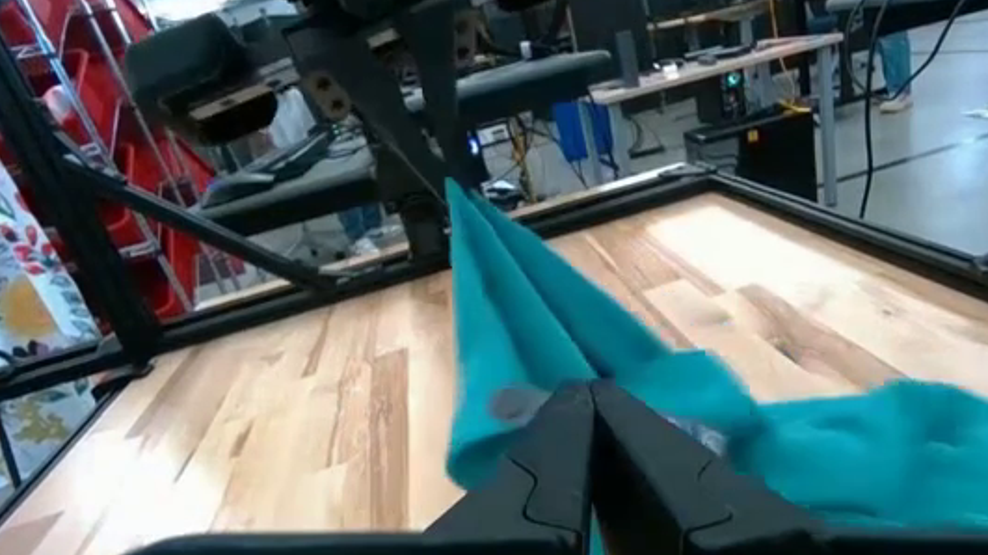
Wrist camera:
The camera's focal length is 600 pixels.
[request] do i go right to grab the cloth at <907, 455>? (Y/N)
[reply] Y
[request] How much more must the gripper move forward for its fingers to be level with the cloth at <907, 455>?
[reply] 5.2 in
